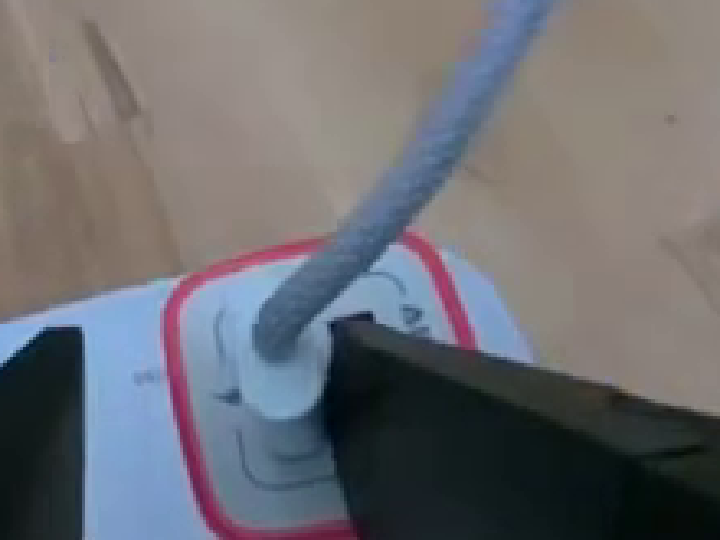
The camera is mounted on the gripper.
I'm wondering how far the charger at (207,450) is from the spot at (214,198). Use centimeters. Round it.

I'd say 8 cm.

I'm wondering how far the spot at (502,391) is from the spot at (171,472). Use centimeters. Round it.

I'd say 5 cm.

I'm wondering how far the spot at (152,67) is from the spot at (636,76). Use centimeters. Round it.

I'd say 9 cm.

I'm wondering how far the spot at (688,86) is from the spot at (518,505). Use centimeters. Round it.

I'd say 14 cm.

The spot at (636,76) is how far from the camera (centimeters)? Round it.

The camera is 20 cm from the spot at (636,76).

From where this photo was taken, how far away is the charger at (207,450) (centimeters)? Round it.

The depth is 12 cm.

